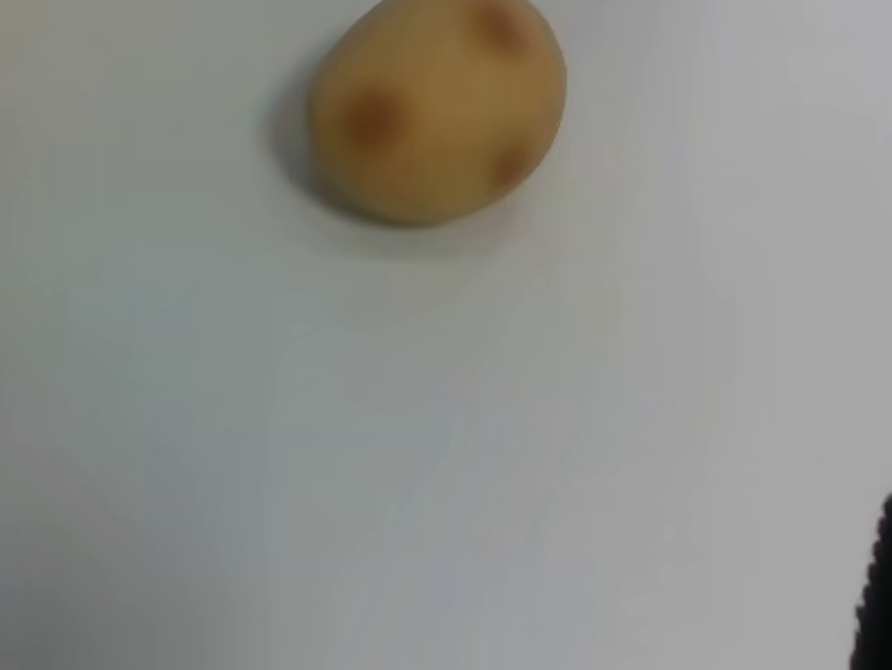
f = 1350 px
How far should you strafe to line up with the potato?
3.6 cm to the right.
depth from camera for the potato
35.7 cm.
